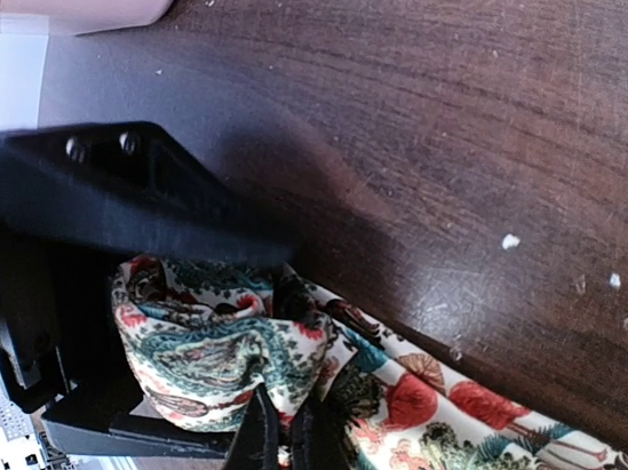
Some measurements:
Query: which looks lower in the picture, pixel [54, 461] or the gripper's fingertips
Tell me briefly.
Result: Pixel [54, 461] is lower in the picture.
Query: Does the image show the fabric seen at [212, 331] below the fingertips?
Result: No.
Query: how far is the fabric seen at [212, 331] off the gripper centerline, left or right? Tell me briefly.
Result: Around 1.6 cm to the left.
